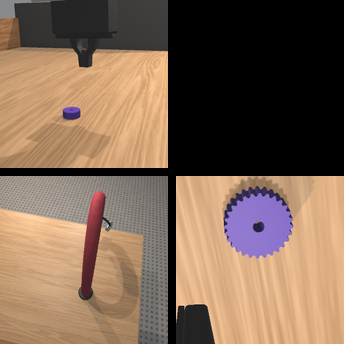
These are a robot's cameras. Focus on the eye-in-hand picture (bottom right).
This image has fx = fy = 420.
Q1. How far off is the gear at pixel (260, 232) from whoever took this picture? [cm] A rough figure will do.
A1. 21 cm

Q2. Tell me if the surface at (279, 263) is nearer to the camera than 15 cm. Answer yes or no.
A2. No

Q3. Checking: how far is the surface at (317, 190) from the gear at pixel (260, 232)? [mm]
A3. 36 mm

